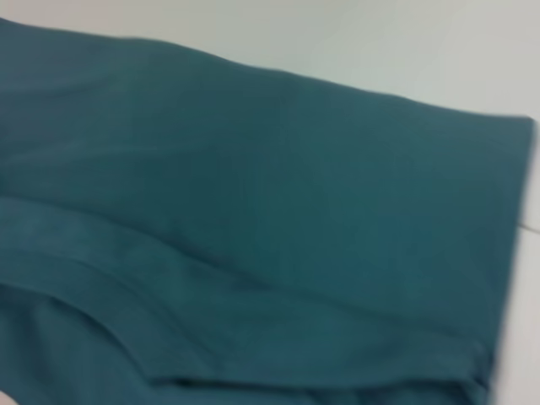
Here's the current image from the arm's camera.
Given the surface at <392, 71> and the surface at <245, 170>, return the one closer to the camera.
Answer: the surface at <245, 170>
What depth does the camera see the surface at <143, 341> at?
Answer: 0.291 m
What depth would a depth sensor at the camera report for the surface at <285, 224>?
Answer: 0.339 m
Say how far the surface at <54, 311> is from the surface at <348, 198>.
Answer: 0.199 m
In this picture, how far from the camera is the surface at <54, 311>?
Answer: 0.309 m
